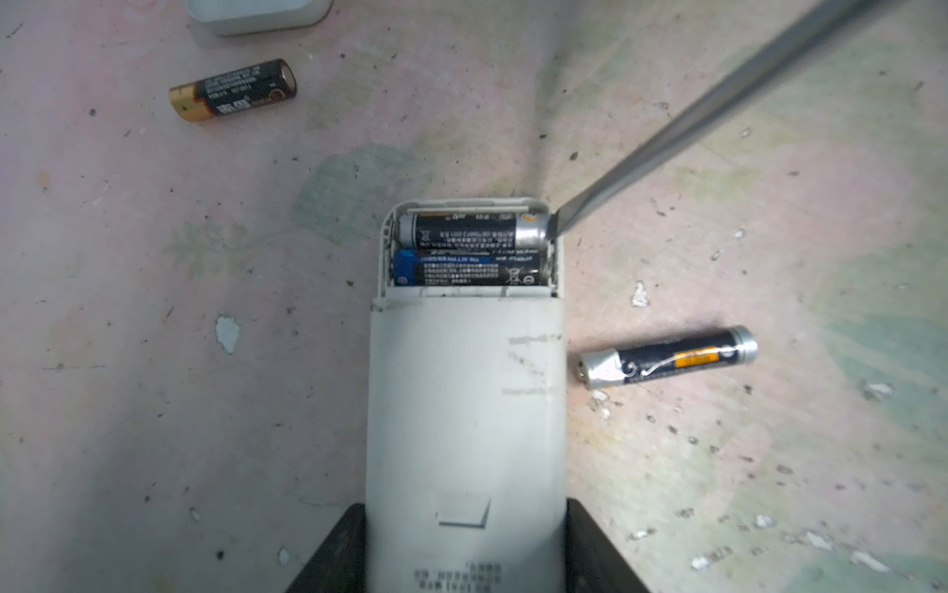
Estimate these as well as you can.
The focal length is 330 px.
To slide the black seated battery @ (472, 231) toward the gold-ended battery @ (233, 89), which way do I push it, left or right, from the camera's view?
left
In the image, which direction should the white plastic remote control @ (464, 410) be nudged to increase its distance from the gold-ended battery @ (233, 89), left or right?
right
If the black seated battery @ (472, 231) is pushed straight away from the silver-capped battery @ (667, 357), which way does the black seated battery @ (472, 231) slide in the image, right or left?
left
Suppose the image is mirrored top-to-bottom; is the black seated battery @ (472, 231) then positioned higher in it than the gold-ended battery @ (233, 89)?
yes
Trimming the picture strip by strip from its bottom, does the black seated battery @ (472, 231) survive longer than the white plastic remote control @ (464, 410)?
yes
Scanning the photo from top to bottom, do you reach the white plastic remote control @ (464, 410) after the blue-banded battery @ (462, 270)?
yes
